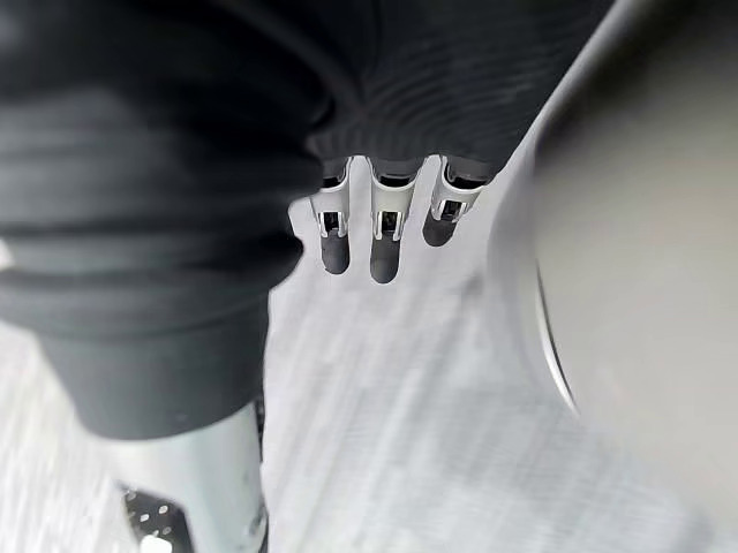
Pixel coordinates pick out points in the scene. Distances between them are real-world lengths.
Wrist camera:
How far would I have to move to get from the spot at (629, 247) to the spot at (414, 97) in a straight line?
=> 2.7in
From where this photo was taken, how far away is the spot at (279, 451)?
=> 32.4in
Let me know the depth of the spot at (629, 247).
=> 3.6in
